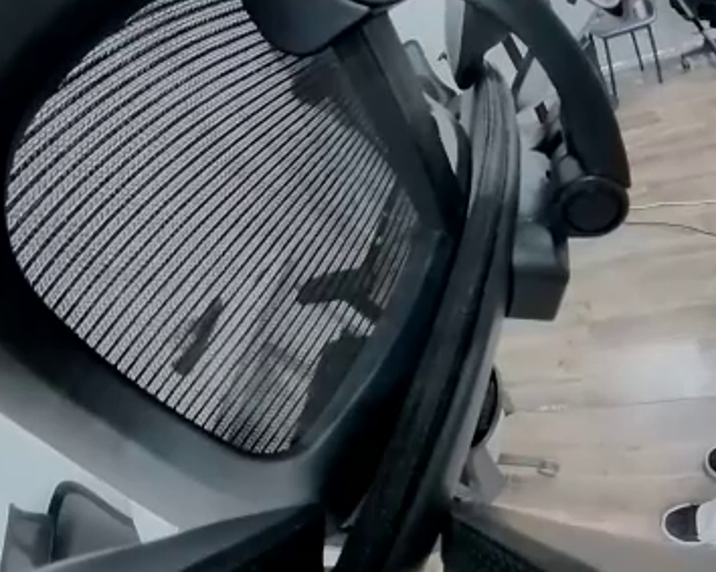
1. Distance of the spot at pixel (443, 532) from the lens? Give it in m. Tell me briefly.
The depth is 0.081m.
2. Distance of the spot at pixel (468, 544) from the lens? Give it in m. Tell me briefly.
It's 0.069m away.
3. So how far away from us is the spot at pixel (148, 435) in this picture? Give it in m. Tell me briefly.
Looks like 0.094m.
4. The spot at pixel (520, 554) nearer to the lens than the spot at pixel (654, 433)? (yes/no)
yes
5. does the camera sit more than 0.041m from the spot at pixel (170, 544)
(yes/no)
yes
6. The spot at pixel (520, 554) to the spot at pixel (148, 435), how far? Give it in m. Tell me briefly.
I'd say 0.129m.
7. what is distance between the spot at pixel (468, 544) and the spot at pixel (478, 548)
Give it in m. Tell me briefly.
The distance is about 0.007m.
8. What's the depth of the spot at pixel (478, 548) in this frame? Give it in m. Tell me briefly.
0.064m from the camera.
